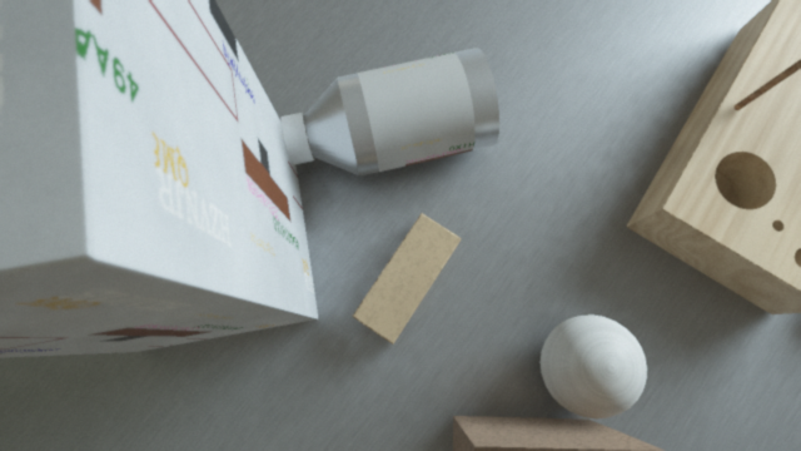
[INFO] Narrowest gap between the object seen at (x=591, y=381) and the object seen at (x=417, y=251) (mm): 73
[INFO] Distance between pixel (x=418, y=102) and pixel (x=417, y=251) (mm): 89
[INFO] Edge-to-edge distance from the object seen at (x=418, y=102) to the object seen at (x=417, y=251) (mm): 31
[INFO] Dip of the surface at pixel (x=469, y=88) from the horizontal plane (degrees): 10
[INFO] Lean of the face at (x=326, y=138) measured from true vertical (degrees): 43
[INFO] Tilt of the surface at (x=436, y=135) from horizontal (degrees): 54
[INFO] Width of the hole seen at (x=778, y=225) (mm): 7
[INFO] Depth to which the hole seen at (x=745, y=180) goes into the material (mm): 36
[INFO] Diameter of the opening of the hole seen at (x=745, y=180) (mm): 35
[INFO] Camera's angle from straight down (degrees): 12
